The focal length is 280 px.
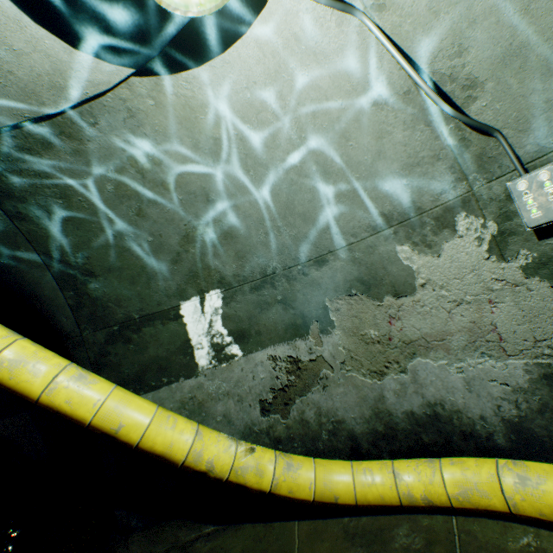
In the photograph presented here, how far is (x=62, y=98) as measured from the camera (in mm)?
2066

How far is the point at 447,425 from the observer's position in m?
2.92

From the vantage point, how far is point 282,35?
2064 mm

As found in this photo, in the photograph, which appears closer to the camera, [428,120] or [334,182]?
[428,120]

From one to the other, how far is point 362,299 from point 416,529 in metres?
2.29

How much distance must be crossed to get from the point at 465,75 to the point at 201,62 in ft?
6.52

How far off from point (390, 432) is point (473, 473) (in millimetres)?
841

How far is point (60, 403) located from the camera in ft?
8.22

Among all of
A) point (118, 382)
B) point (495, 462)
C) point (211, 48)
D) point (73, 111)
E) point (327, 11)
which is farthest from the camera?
point (118, 382)

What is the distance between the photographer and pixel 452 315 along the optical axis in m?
2.77

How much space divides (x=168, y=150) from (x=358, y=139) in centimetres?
186

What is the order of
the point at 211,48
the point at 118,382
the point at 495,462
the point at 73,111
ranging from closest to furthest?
the point at 211,48, the point at 73,111, the point at 495,462, the point at 118,382

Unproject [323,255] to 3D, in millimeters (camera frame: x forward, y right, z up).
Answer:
(3371, 574, 258)

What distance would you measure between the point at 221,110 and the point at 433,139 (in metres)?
1.89

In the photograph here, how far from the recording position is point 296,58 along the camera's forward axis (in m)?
2.19

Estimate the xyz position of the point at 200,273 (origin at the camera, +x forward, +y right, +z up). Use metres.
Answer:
(3.67, -1.00, 0.04)

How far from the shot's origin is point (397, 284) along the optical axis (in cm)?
304

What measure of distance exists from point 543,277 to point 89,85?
381cm

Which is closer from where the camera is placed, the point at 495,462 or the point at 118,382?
the point at 495,462

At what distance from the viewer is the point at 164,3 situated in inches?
49.6

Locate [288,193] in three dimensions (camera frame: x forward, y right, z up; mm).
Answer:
(3150, 133, 940)

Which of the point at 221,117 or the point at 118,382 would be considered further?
the point at 118,382

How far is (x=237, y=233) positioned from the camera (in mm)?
3479
